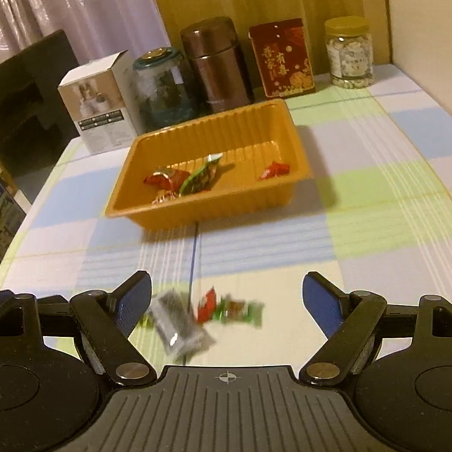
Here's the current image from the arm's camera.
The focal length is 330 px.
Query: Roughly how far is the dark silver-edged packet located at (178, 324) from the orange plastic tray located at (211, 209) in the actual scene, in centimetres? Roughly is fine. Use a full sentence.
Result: distance from the dark silver-edged packet to the orange plastic tray is roughly 16 cm
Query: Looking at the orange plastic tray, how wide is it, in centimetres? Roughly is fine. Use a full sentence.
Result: For the orange plastic tray, the width is 27 cm.
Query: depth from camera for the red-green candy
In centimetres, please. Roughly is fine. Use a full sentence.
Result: The red-green candy sits 33 cm from the camera.
